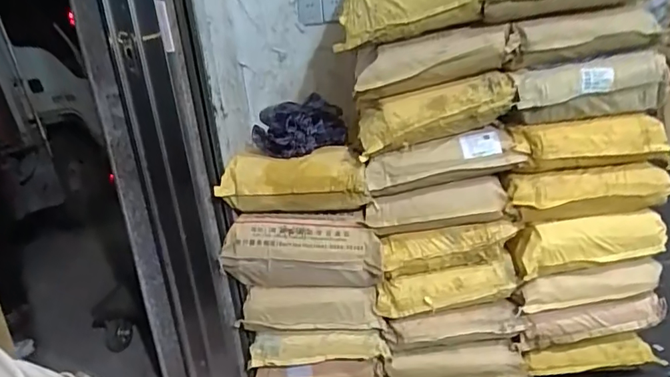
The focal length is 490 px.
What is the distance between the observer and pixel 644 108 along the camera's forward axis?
1.278m

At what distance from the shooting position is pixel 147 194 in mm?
1368

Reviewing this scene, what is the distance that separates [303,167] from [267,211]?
168mm

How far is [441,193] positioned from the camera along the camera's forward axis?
137.3 centimetres

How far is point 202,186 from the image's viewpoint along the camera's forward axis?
1.354m

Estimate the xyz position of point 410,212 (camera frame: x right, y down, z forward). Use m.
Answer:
(0.212, 0.069, 1.386)

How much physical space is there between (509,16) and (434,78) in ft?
0.797

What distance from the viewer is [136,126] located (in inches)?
50.31

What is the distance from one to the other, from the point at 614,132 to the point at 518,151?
0.801ft

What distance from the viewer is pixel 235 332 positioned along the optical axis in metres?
1.476

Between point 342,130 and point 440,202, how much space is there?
0.377 metres

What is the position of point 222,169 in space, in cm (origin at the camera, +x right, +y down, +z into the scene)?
(-30.8, -5.2, 134.5)

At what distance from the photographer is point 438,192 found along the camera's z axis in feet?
4.509

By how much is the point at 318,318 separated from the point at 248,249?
28.6 centimetres

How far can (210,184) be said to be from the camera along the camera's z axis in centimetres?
135.2

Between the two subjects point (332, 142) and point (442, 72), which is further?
point (332, 142)

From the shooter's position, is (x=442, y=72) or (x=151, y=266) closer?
(x=442, y=72)

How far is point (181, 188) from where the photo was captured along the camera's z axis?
1.360m

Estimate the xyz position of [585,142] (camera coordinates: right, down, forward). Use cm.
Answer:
(64.2, -11.7, 125.9)

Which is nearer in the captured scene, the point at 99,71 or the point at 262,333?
the point at 99,71

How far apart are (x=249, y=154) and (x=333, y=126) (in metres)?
0.265
